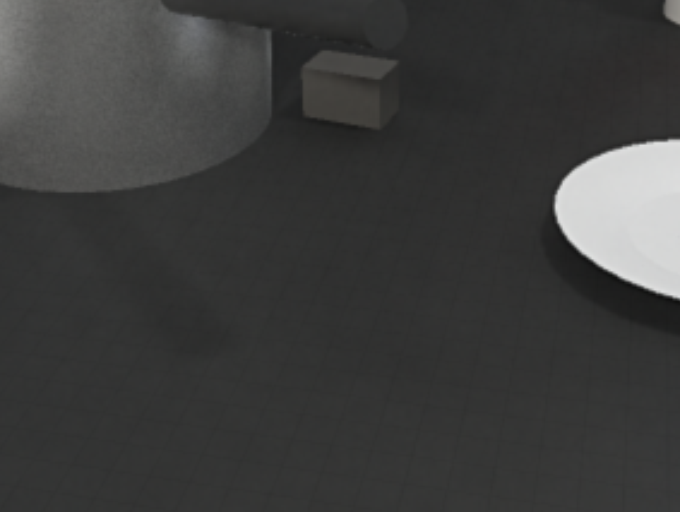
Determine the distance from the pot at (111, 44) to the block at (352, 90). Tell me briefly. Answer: Best guess: 15.4 centimetres.
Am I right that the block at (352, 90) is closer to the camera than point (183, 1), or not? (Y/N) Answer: N.
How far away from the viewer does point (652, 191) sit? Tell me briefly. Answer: Estimated at 62.1 centimetres.
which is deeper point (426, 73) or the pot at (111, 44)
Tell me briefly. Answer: Looks like point (426, 73).
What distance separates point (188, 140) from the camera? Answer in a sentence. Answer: Its depth is about 64.9 centimetres.
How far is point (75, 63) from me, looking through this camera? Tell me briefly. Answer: About 60.5 centimetres.
